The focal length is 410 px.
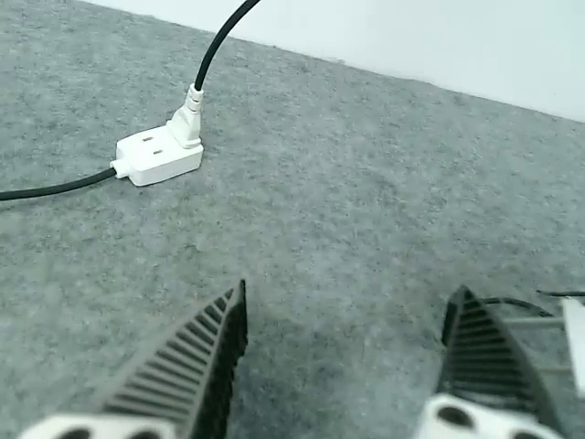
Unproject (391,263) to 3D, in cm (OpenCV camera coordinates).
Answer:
(7.2, 3.1, 29.3)

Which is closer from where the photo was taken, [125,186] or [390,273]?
[125,186]

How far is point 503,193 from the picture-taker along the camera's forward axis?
401 millimetres

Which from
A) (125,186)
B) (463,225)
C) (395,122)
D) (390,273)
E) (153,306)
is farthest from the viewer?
(395,122)

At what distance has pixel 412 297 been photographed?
27.9 cm

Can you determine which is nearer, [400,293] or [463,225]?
[400,293]

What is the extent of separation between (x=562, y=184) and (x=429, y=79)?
0.626 feet

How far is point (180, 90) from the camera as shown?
0.34m

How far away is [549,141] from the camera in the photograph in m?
0.52

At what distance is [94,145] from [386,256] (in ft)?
0.69

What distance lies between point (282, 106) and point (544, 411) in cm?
33.2

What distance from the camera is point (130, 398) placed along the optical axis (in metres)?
0.08

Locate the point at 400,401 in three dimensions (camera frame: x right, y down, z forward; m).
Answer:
(0.061, 0.100, 0.229)

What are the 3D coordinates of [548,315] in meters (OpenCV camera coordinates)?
(0.197, 0.072, 0.314)

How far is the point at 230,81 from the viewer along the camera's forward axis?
1.203 feet

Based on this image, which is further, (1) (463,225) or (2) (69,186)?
(1) (463,225)

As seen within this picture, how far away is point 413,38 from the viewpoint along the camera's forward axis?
1.497 ft

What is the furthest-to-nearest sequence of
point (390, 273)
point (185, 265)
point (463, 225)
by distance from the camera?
point (463, 225) > point (390, 273) > point (185, 265)

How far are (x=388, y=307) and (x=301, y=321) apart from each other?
0.06 meters

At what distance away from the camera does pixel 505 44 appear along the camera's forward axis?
1.577 feet

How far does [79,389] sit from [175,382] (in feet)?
0.41

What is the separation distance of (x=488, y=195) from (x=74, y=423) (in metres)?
0.40

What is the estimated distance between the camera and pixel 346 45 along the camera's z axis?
448 millimetres
